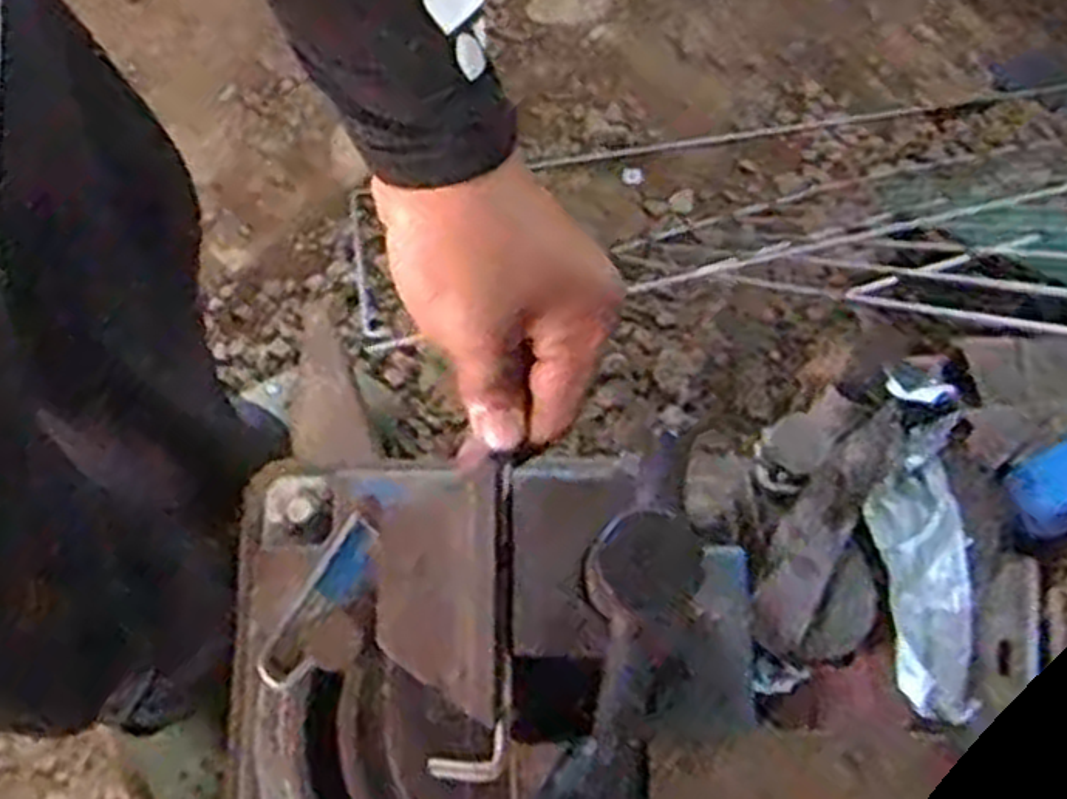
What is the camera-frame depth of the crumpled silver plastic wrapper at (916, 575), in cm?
62.6
